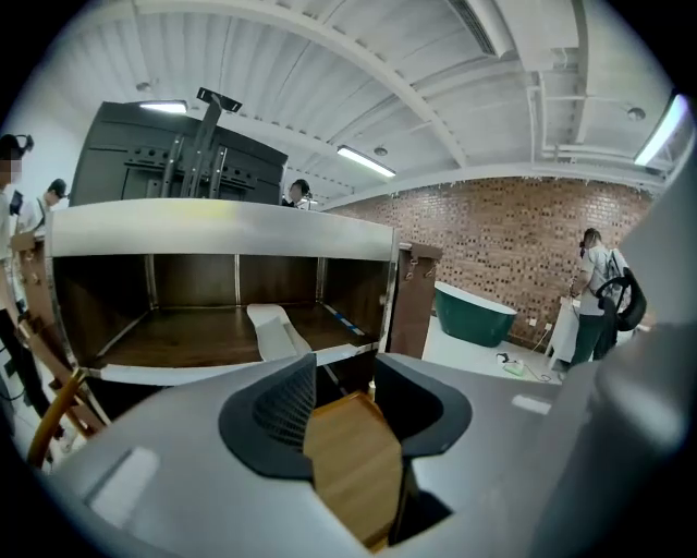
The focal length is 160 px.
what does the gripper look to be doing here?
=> It seems to be handling a brown wood-look piece in front of an open cabinet.
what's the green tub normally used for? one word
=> Bathing
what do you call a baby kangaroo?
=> A joey
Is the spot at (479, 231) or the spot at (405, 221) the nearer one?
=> The spot at (479, 231)
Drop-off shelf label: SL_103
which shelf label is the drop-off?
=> The drop-off shelf label is SL_103.
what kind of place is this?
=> It's a large indoor room with a white beamed ceiling and a brick-look wall.
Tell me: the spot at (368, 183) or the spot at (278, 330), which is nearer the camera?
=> The spot at (278, 330)
